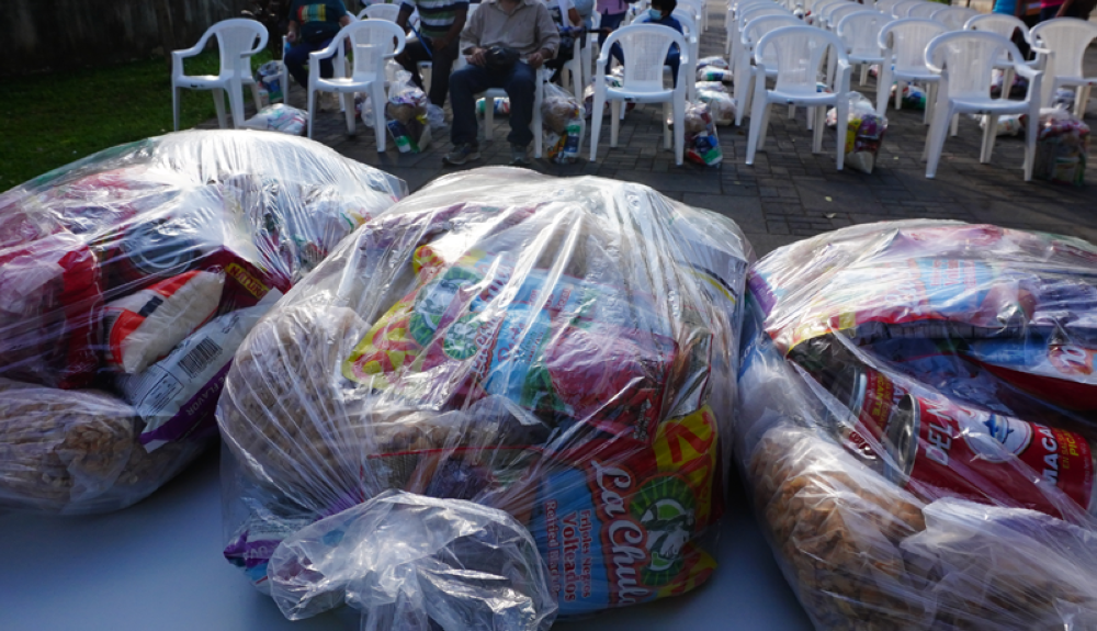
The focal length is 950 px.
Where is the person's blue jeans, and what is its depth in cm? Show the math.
Pixel: (484, 81)
Edges: (452, 106), (533, 94)
Apparent size = √((533 − 452)² + (106 − 94)²) = 82 px
Actual size ≈ 41.7 cm
Distance = focal length × actual size ÷ apparent size = 950 × 41.7 ÷ 82 = 483.1 cm
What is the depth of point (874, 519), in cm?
197.6
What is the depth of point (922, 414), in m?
2.09
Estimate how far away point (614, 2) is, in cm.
701.5
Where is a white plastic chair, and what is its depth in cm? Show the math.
Pixel: (974, 91)
Edges: (960, 31), (1026, 181)
Apparent size = √((1026 − 960)² + (181 − 31)²) = 164 px
Actual size ≈ 83.3 cm
Distance = focal length × actual size ÷ apparent size = 950 × 83.3 ÷ 164 = 482.5 cm
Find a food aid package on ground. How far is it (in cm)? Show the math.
Pixel: (861, 132)
Edges: (855, 92), (868, 172)
Apparent size = √((868 − 855)² + (172 − 92)²) = 81 px
Actual size ≈ 40.7 cm
Distance = focal length × actual size ÷ apparent size = 950 × 40.7 ÷ 81 = 477.3 cm
